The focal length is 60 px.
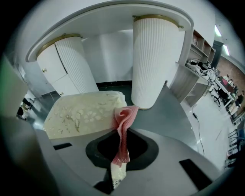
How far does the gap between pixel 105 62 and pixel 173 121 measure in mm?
1053

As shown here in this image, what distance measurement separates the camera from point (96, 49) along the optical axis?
0.515m

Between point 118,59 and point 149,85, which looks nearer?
point 149,85

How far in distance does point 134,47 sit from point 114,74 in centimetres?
53.1

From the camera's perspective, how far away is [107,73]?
763 millimetres

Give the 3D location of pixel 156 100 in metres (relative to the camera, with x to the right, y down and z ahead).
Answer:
(0.396, 0.037, 0.654)

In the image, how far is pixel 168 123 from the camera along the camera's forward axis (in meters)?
0.466

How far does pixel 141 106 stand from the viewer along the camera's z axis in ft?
1.871

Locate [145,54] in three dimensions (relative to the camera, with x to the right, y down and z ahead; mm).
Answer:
(116, -235, 258)

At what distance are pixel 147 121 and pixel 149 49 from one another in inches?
22.05

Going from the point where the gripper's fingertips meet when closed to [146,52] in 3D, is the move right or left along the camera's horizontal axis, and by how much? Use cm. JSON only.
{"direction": "right", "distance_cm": 12.8}

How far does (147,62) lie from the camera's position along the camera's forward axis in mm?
285

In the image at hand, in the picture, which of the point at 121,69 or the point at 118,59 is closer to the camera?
the point at 118,59

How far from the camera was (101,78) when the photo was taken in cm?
81.5

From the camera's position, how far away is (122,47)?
0.525 meters

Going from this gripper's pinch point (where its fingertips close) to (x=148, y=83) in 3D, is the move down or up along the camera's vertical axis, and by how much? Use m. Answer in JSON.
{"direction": "up", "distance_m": 0.152}

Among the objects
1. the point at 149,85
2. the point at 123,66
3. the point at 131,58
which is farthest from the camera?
the point at 123,66

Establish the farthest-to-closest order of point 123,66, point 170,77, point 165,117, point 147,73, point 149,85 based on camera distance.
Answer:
point 170,77
point 123,66
point 165,117
point 149,85
point 147,73

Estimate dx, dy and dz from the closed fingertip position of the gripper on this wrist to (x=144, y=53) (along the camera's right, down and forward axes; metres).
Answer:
(0.117, -0.293, 0.152)

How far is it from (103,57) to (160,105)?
88.9 cm

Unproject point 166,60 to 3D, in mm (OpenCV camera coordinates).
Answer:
(235, -206, 238)

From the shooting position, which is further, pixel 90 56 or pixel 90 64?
pixel 90 64

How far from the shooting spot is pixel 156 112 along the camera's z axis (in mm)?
564

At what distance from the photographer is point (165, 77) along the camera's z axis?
1.078 ft

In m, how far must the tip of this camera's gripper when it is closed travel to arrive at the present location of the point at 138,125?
0.462

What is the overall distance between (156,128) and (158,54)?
1.883 feet

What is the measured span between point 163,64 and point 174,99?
0.662m
